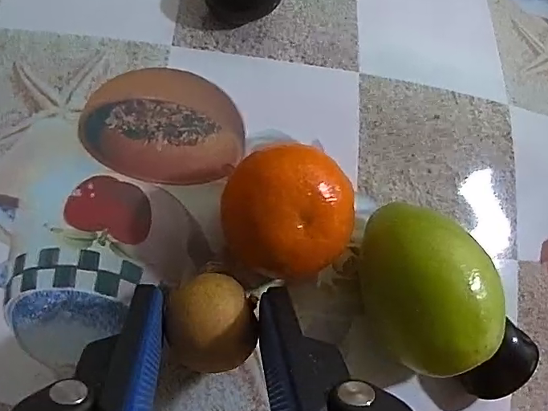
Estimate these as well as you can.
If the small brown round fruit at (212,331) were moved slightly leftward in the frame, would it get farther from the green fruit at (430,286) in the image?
yes
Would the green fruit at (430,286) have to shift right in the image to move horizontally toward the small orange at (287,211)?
no
